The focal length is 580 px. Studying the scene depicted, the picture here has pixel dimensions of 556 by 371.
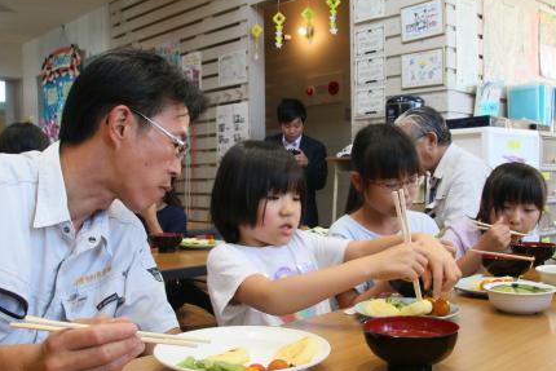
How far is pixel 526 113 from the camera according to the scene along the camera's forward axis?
16.5 feet

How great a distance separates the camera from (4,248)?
3.49ft

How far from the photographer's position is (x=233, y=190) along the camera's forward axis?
1703 millimetres

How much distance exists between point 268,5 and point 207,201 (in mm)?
2335

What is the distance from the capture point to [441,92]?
4.55 metres

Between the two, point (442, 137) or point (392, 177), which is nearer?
point (392, 177)

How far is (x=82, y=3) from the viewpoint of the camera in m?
8.09

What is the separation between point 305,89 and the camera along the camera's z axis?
8.22 m

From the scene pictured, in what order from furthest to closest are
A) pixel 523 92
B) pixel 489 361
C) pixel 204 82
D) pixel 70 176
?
pixel 204 82
pixel 523 92
pixel 70 176
pixel 489 361

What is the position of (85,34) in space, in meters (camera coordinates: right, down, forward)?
(-2.88, -2.27, 8.65)

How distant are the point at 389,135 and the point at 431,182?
1486mm

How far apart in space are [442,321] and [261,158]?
817mm

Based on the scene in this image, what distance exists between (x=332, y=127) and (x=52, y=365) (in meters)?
7.21

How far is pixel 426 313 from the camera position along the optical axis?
4.09 feet

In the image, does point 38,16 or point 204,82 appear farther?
point 38,16

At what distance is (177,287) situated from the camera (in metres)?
3.40

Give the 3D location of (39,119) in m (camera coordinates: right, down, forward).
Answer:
(-4.09, -1.13, 9.82)

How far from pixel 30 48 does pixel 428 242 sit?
34.0 ft

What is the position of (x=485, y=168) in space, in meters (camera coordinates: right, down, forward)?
(1.21, -0.10, 3.41)

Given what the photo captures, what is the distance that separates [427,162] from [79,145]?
99.0 inches

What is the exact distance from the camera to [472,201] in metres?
3.18

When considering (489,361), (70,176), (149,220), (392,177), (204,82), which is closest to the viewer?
(489,361)

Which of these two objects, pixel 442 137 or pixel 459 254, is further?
pixel 442 137
